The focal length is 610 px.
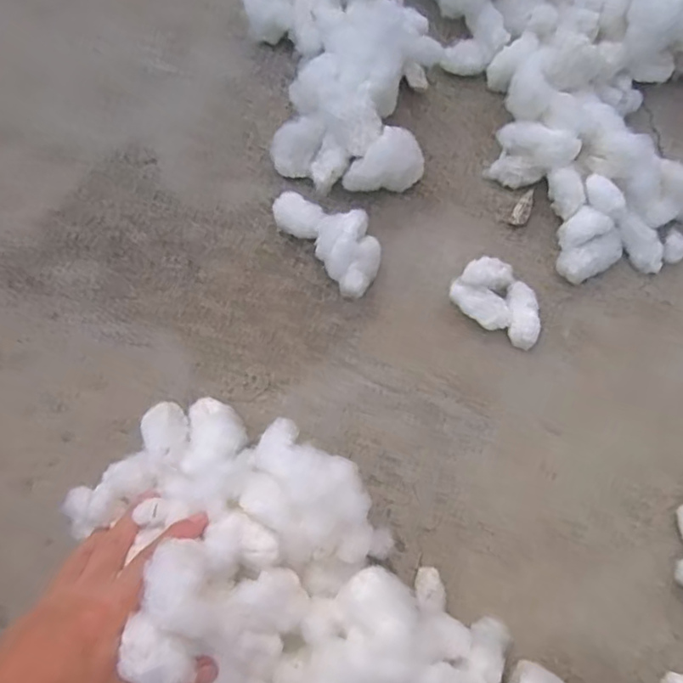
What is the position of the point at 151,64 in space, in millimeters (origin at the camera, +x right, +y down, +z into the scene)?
(-185, -271, 596)

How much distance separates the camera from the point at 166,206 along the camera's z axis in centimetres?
55.6

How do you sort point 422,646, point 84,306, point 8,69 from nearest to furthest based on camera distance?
point 422,646 → point 84,306 → point 8,69

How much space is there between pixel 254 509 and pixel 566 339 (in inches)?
11.61

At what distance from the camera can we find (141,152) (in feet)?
1.89

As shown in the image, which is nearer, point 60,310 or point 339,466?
point 339,466

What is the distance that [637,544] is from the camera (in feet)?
1.57

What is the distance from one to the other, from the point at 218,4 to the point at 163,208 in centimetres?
23.7

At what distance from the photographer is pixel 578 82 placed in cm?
55.1

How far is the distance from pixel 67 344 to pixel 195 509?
0.20 metres

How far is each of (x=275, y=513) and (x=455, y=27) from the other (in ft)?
1.64

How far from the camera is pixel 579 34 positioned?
0.54 metres

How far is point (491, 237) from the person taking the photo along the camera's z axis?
1.799ft

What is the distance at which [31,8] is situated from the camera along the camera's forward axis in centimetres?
61.9

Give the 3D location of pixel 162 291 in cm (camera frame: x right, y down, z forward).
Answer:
(-15.6, -4.3, 53.2)

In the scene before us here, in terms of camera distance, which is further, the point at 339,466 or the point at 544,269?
the point at 544,269

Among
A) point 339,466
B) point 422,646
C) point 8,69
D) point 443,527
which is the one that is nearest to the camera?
point 422,646

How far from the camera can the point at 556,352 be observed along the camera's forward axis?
51.6 centimetres

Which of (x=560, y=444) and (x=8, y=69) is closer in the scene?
(x=560, y=444)

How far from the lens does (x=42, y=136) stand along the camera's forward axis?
0.57 metres

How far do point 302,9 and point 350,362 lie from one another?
340mm

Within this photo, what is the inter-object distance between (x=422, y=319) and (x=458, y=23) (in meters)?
0.32

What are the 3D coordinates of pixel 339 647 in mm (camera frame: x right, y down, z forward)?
(-1, 194, 387)
